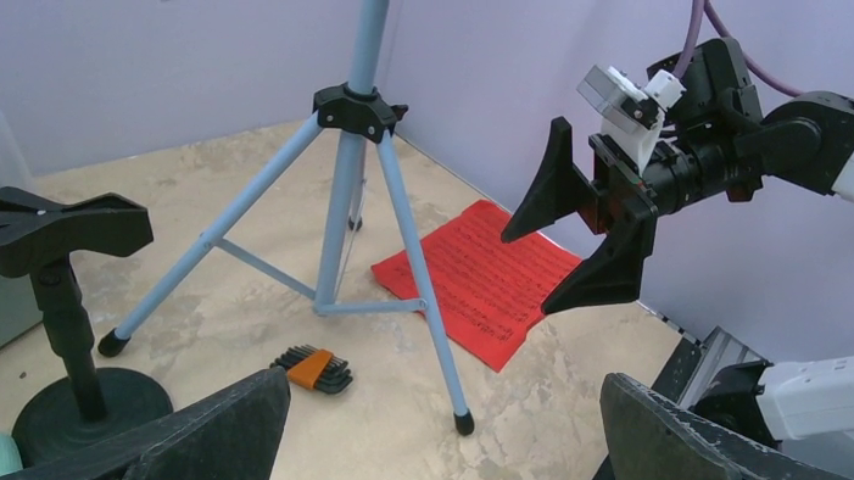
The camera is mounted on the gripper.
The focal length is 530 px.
1. Robot self-check: advance 2 inches in gripper direction; still short of the round-base mic holder seen at (51, 431)?
yes
2. Is it a move to the right to line the TCP up with the round-base mic holder seen at (51, 431)?
no
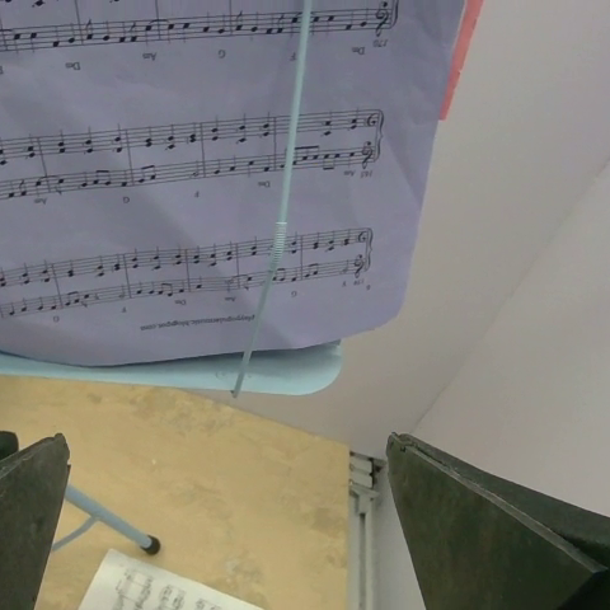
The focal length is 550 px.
3. Robot self-check: advance 8 inches in gripper direction; still short of the white music sheet seen at (85, 115)?
no
4. Is it a move to the right to line the TCP up with the white music sheet seen at (85, 115)?
no
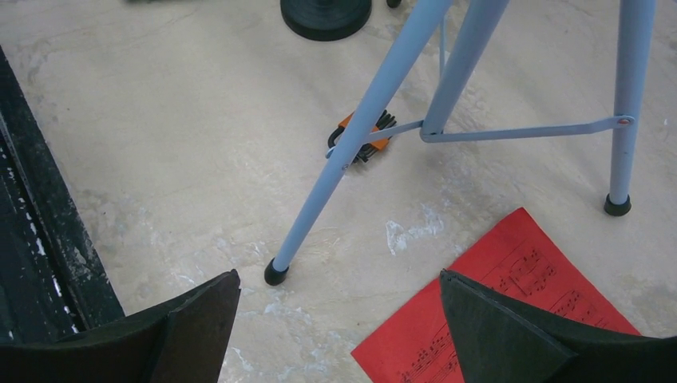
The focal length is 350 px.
5. Robot self-check: advance 6 inches in gripper direction; still short of the red music sheet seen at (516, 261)?
no
6. Is it a move to the right to line the TCP up with the red music sheet?
yes
